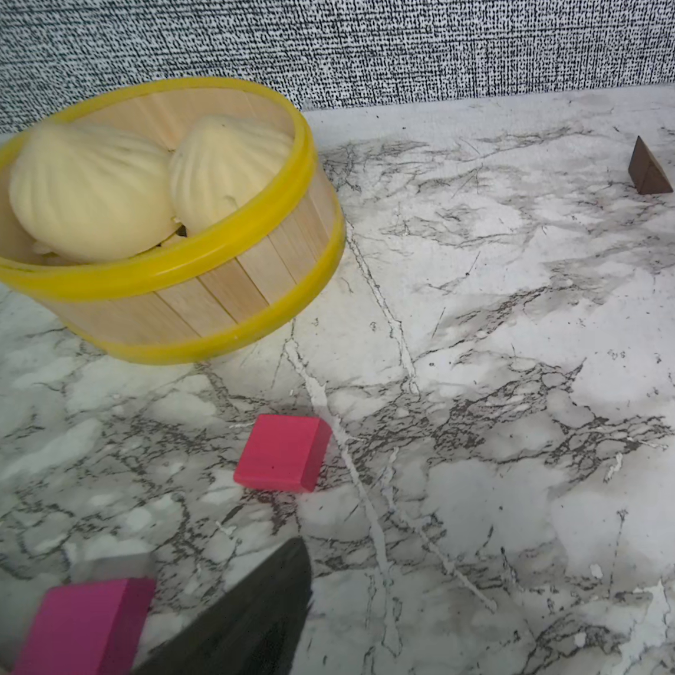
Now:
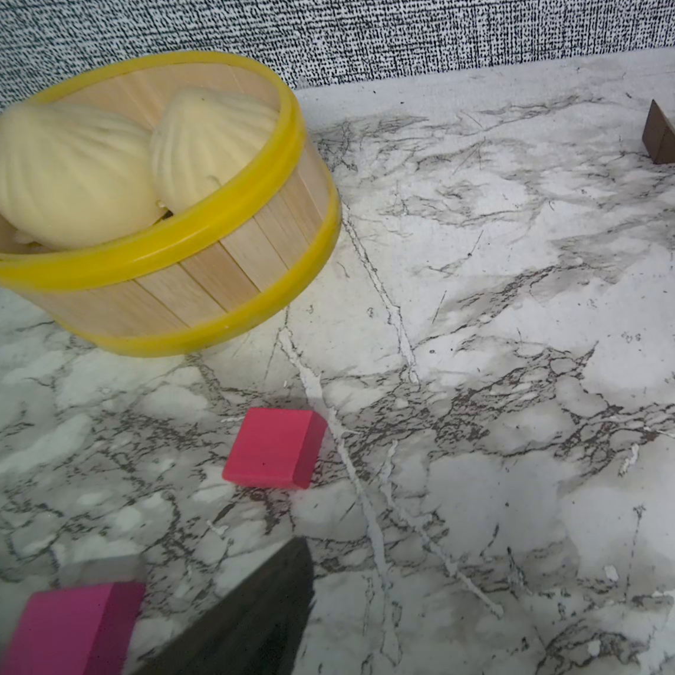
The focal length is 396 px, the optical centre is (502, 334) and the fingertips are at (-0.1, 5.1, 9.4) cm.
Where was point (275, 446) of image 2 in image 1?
[284, 451]
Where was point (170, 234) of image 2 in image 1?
[191, 250]
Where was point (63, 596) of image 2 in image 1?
[77, 591]
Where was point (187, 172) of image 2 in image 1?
[205, 192]
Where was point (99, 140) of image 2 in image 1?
[121, 159]
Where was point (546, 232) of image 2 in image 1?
[539, 255]
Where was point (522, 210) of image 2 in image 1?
[516, 234]
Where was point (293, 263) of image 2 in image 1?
[301, 278]
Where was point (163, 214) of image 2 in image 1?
[177, 229]
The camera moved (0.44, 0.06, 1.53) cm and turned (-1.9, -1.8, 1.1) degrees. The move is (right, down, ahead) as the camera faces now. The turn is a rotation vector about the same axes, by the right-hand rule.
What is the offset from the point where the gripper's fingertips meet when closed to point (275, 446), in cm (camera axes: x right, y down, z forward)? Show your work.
In image 1: (284, 451)
Lens distortion: small
Corrected for the turn = (284, 451) rotated by (1.9, 1.8, -1.1) degrees = (304, 439)
Disparity in x = 304 - 275 = 29 px
Pixels from centre = 304 - 502 = -198 px
Depth = (focal length × move right - pixels from centre × move ahead) / disparity = (396 × 0.44 - (-198) × 1.53) / 29 = (174.24 - (-302.94)) / 29 = 477.18 / 29 = 16.5 cm
Right of the camera ≈ -9.6 cm
Down from the camera ≈ 4.3 cm
Offset = (right, down, depth) - fingertips = (-9.6, 4.3, 16.5) - (-0.1, 5.1, 9.4) = (-9.5, -0.8, 7.1) cm
Would the fingertips close on that exact spot? no
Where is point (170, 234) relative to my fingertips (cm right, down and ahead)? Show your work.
In image 1: (191, 250)
Lens distortion: small
Corrected for the turn = (191, 250) rotated by (1.9, 1.8, -1.1) degrees = (207, 244)
Disparity in x = 207 - 170 = 37 px
Pixels from centre = 207 - 502 = -295 px
Depth = (focal length × move right - pixels from centre × move ahead) / disparity = (396 × 0.44 - (-295) × 1.53) / 37 = (174.24 - (-451.35)) / 37 = 625.59 / 37 = 16.9 cm
Right of the camera ≈ -14.3 cm
Down from the camera ≈ -4.0 cm
Offset = (right, down, depth) - fingertips = (-14.3, -4.0, 16.9) - (-0.1, 5.1, 9.4) = (-14.2, -9.1, 7.5) cm
Would the fingertips close on that exact spot? no
